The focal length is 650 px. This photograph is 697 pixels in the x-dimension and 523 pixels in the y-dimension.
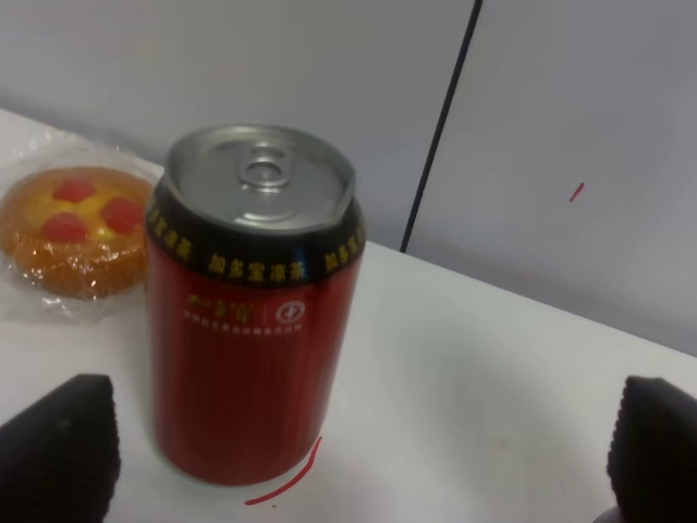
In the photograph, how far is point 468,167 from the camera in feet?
1.11

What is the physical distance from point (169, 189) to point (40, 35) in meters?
0.25

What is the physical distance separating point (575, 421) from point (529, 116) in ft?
0.47

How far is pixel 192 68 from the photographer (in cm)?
35.1

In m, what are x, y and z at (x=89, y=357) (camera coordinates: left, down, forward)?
(0.105, 0.038, 0.270)

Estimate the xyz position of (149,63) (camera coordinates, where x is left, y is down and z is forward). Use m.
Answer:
(0.106, -0.109, 0.358)

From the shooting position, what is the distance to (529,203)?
34.0 centimetres

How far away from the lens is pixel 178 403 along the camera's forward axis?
0.21 m

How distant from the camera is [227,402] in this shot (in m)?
0.20

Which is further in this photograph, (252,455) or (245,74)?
(245,74)

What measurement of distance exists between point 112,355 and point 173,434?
0.07 meters

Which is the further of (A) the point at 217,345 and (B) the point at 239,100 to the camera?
(B) the point at 239,100

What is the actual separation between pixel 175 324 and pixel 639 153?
0.771ft

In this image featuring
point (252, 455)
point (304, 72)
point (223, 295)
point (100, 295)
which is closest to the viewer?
point (223, 295)

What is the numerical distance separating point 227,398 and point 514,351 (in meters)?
0.17

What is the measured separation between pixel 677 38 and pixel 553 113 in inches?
2.29

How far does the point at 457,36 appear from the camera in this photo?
0.30m

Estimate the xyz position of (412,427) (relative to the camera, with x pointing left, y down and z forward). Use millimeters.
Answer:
(-28, 68, 275)

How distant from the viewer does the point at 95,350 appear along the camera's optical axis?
0.899 feet

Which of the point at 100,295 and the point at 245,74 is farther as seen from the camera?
the point at 245,74

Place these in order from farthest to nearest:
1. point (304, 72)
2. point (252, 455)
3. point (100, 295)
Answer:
point (304, 72), point (100, 295), point (252, 455)

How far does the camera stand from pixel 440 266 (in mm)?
378

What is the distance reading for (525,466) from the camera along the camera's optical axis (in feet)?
0.89
